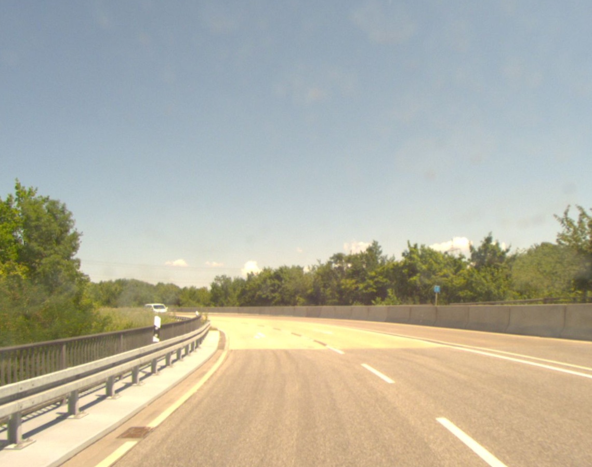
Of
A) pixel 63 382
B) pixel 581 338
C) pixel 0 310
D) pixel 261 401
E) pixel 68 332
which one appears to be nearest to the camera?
pixel 63 382

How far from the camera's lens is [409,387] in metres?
8.70

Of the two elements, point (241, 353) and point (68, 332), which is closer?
point (241, 353)

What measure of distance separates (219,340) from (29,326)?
26.8ft

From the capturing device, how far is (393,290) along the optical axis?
47.9 meters

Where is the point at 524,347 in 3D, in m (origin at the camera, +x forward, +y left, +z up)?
(14.33, -7.37, -3.65)

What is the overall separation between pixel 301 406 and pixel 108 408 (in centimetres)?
307

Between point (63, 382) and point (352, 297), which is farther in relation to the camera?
point (352, 297)

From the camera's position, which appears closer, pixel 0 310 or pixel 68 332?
pixel 68 332

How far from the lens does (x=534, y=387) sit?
8078 millimetres

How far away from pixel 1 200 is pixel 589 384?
39.3 meters

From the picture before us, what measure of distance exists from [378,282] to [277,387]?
4460cm

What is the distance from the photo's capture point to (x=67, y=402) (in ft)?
19.4

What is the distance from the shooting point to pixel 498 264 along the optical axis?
3037 centimetres

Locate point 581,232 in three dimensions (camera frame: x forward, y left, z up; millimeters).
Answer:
(26605, -16590, 28)

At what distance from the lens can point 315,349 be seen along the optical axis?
667 inches

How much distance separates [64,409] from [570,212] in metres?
25.5

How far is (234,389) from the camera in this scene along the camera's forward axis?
9.32 metres

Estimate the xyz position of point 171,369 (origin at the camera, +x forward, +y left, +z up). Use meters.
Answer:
(11.90, 3.13, -3.49)

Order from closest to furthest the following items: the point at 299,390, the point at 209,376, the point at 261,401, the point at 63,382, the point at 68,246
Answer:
the point at 63,382
the point at 261,401
the point at 299,390
the point at 209,376
the point at 68,246

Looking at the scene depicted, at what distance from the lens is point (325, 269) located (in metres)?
67.4

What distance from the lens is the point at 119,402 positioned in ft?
26.0

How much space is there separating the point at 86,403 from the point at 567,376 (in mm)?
9064
